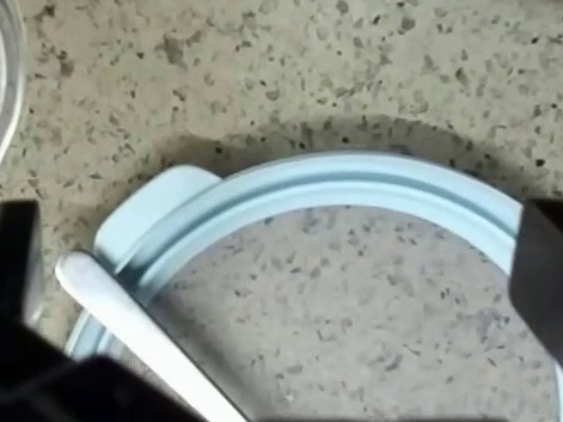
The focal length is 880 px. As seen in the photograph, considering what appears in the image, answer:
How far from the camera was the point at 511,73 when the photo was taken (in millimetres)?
297

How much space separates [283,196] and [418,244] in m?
0.05

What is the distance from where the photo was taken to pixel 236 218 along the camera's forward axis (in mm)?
276

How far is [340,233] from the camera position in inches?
11.48

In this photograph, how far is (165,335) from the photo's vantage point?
26.9cm

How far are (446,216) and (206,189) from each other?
79 mm

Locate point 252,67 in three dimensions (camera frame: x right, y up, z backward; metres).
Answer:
(-0.009, 0.045, -0.276)

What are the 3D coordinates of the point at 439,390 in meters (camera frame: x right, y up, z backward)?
(0.050, -0.059, -0.310)

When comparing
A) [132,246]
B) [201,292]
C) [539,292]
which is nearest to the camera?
[539,292]

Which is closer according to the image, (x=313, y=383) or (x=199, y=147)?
(x=199, y=147)

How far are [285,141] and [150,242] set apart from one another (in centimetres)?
5.4

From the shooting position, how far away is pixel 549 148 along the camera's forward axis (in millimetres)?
305

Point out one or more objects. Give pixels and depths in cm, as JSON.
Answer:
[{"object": "round blue-rimmed lid", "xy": [348, 183], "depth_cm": 27.9}, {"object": "silver spoon", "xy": [154, 347], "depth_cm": 27.0}]

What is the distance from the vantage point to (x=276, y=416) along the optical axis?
29.8 centimetres

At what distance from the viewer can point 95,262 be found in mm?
258

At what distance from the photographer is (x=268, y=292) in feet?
0.95

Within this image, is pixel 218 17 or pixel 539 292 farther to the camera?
pixel 218 17

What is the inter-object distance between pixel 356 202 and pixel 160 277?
66 mm
